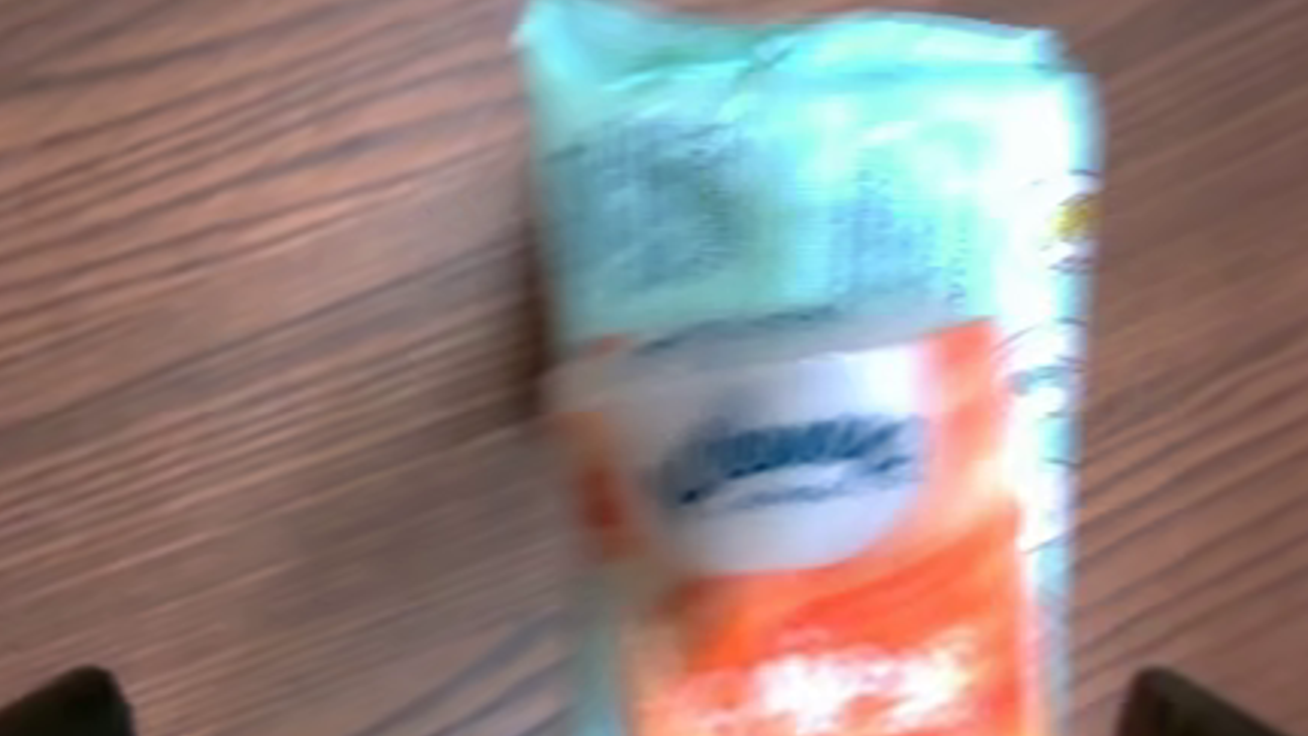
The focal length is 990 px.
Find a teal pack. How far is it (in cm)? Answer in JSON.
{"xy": [815, 168], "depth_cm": 12.5}
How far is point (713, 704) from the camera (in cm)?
11.7
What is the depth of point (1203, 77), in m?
0.242
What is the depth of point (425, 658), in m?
0.245
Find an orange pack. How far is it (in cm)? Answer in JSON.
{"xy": [800, 510], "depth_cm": 11.0}
